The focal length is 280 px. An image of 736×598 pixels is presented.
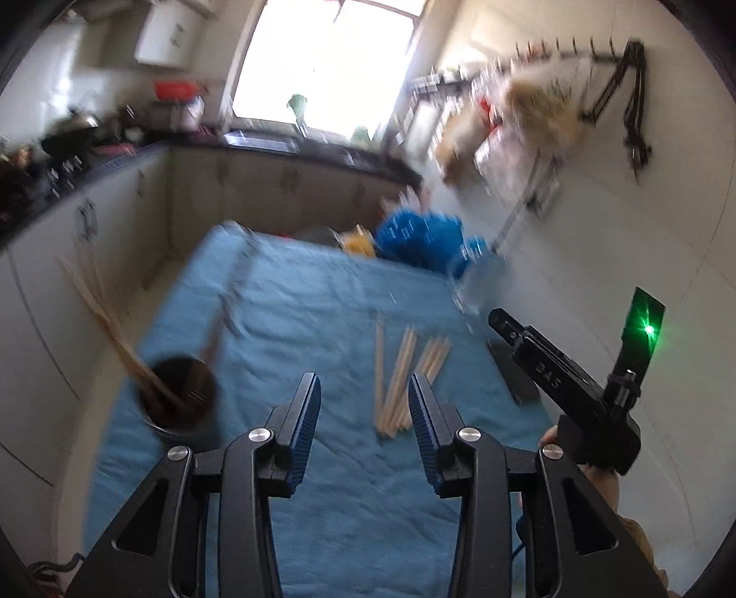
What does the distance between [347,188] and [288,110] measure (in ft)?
2.313

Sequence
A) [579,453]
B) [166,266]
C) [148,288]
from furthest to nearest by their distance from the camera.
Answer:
1. [166,266]
2. [148,288]
3. [579,453]

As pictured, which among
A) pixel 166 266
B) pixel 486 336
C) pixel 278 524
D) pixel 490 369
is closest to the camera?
pixel 278 524

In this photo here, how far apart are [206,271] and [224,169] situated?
1.150 meters

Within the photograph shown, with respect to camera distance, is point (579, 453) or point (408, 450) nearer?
point (579, 453)

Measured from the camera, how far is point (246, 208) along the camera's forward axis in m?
1.435

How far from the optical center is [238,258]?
1.747ft

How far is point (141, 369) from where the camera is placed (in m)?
0.171

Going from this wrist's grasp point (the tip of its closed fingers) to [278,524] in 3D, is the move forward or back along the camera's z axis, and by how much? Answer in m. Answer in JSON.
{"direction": "forward", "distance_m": 0.079}

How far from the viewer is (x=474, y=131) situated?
87.0cm

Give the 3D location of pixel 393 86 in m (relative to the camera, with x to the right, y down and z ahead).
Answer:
(0.197, -1.553, 1.536)

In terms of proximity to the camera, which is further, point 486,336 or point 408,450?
point 486,336

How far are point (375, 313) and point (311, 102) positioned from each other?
1.867 metres

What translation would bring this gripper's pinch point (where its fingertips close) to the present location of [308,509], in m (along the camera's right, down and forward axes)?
(-0.059, 0.174, 0.102)

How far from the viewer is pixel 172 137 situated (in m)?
1.059

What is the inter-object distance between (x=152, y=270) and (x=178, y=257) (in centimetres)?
26.8

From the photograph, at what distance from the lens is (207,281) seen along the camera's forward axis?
1.476 ft

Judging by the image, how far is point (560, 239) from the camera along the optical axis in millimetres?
598

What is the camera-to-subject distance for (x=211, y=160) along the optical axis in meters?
1.216

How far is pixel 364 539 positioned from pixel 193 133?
1.911m

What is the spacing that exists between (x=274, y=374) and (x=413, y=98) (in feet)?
6.105

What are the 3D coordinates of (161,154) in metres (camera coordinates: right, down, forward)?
(-1.046, -0.781, 1.002)

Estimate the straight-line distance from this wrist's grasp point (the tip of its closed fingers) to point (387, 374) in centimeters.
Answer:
30.7

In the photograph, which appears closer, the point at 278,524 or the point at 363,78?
the point at 278,524

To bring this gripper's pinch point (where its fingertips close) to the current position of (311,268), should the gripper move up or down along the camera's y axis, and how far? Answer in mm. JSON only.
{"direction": "up", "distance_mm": 116}

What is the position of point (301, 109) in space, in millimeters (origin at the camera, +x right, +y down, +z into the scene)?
(-404, -1239, 1422)

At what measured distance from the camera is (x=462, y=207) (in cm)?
107.2
